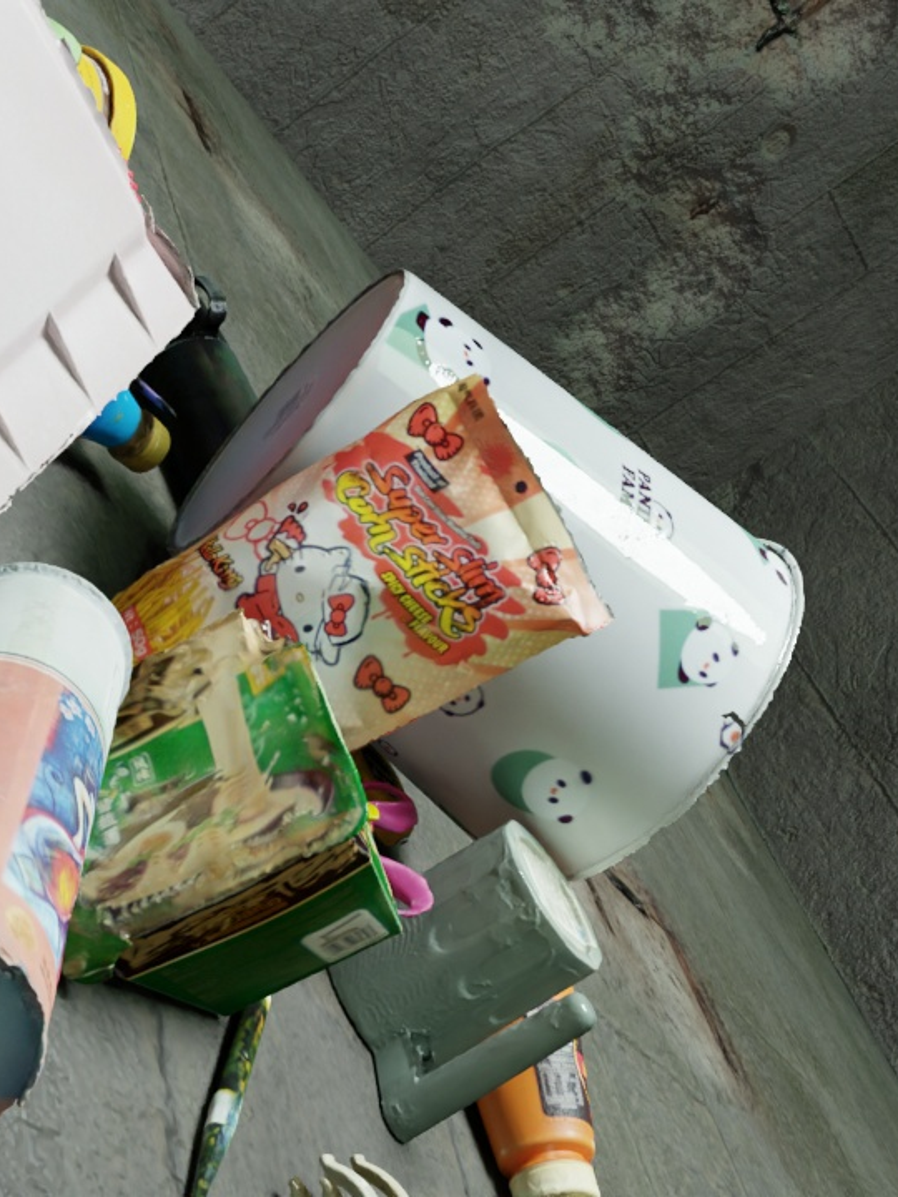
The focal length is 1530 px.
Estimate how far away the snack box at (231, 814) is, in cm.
56.4
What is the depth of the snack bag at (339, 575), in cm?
64.4
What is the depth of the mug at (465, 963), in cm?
69.5
